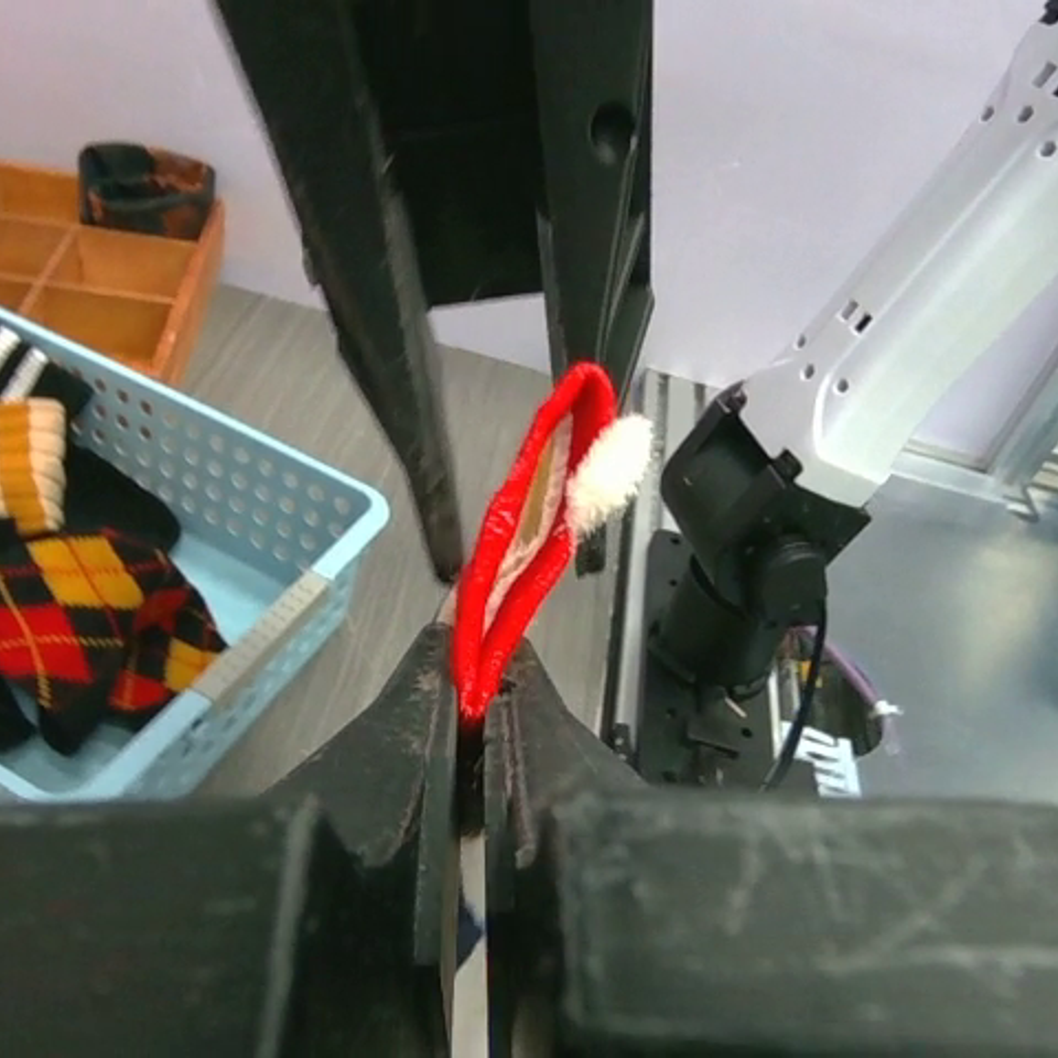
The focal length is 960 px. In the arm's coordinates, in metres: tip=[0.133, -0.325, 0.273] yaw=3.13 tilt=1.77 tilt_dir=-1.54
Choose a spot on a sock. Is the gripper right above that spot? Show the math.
Sock: pixel (73, 611)
Going straight down, the gripper lands at: (468, 648)
Offset right in the image ~ -0.136 m
Offset up in the image ~ 0.184 m
Image right, in the arm's axes = (cos(yaw), sin(yaw)) = (cos(3.13), sin(3.13)) = (-1.000, 0.012)
Image up, in the arm's axes = (-sin(yaw), cos(yaw)) = (-0.012, -1.000)
Move = offset right * image right + offset up * image up = -0.136 * (-1.000, 0.012) + 0.184 * (-0.012, -1.000) = (0.134, -0.186) m
Target = tip + move = (0.133, -0.325) + (0.134, -0.186) = (0.267, -0.511) m
Distance to move = sqrt(0.134**2 + (-0.186)**2) = 0.229 m
Lined up (within 0.02 m)? 0.229 >= 0.02, so no
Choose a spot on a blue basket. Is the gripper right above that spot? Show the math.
Blue basket: pixel (281, 519)
Going straight down, the gripper lands at: (468, 648)
Offset right in the image ~ -0.065 m
Offset up in the image ~ 0.280 m
Image right, in the arm's axes = (cos(yaw), sin(yaw)) = (cos(3.13), sin(3.13)) = (-1.000, 0.012)
Image up, in the arm's axes = (-sin(yaw), cos(yaw)) = (-0.012, -1.000)
Move = offset right * image right + offset up * image up = -0.065 * (-1.000, 0.012) + 0.280 * (-0.012, -1.000) = (0.062, -0.281) m
Target = tip + move = (0.133, -0.325) + (0.062, -0.281) = (0.195, -0.606) m
Distance to move = sqrt(0.062**2 + (-0.281)**2) = 0.288 m
Lined up (within 0.02 m)? 0.288 >= 0.02, so no
